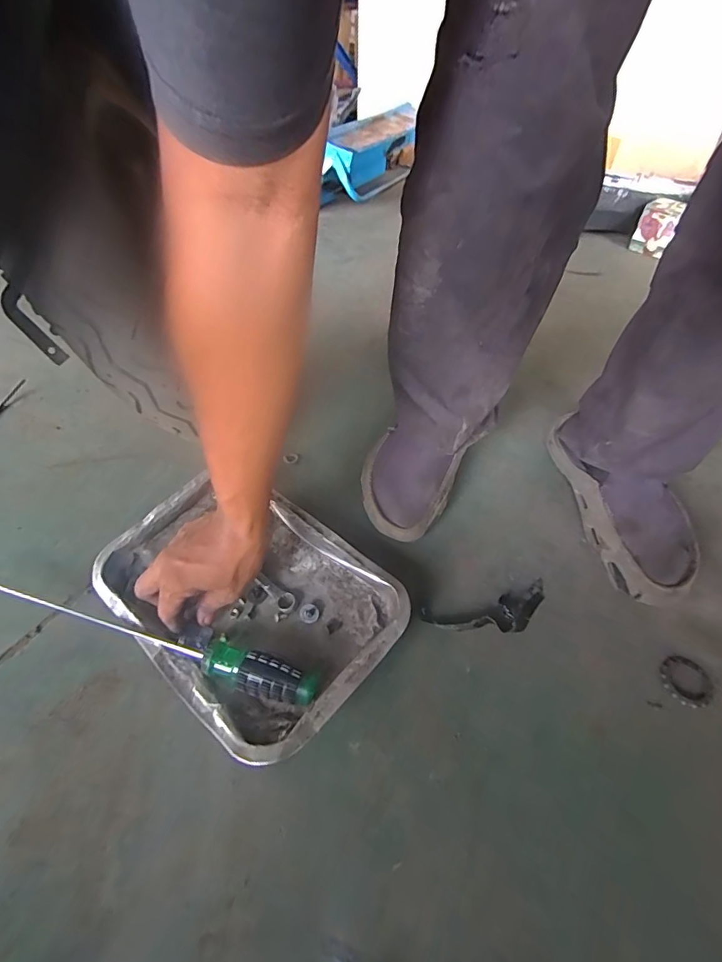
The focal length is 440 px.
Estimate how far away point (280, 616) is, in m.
0.442
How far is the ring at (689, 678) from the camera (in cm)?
42.4
